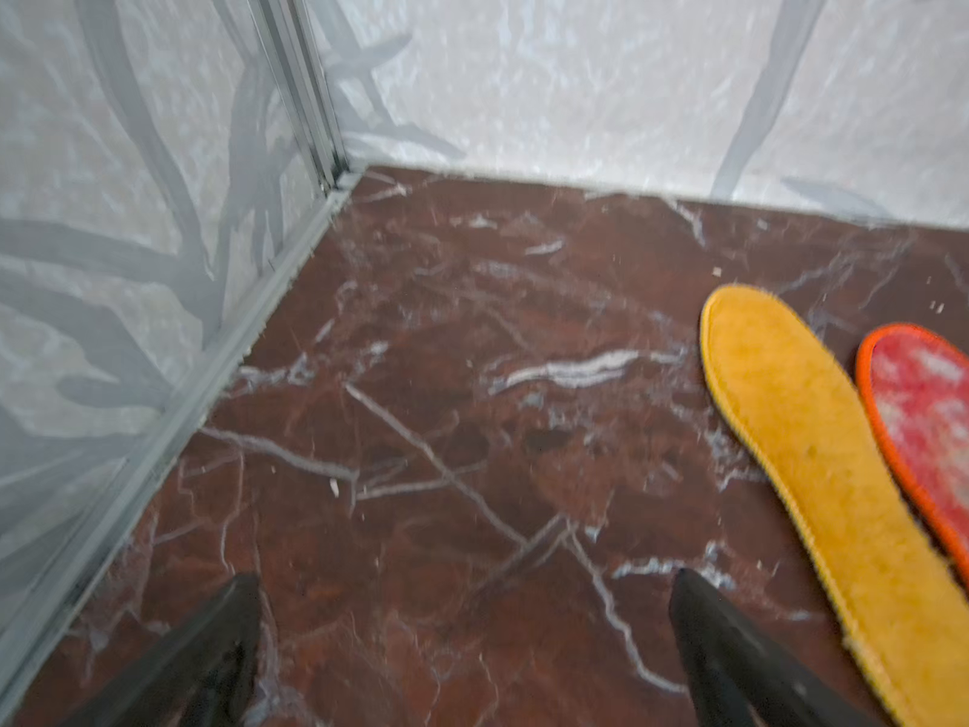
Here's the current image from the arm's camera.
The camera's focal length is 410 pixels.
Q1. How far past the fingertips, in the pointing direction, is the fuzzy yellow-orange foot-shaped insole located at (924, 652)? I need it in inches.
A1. 1.4

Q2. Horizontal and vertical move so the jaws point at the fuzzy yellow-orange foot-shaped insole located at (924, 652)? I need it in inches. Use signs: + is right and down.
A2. (7.4, 3.4)

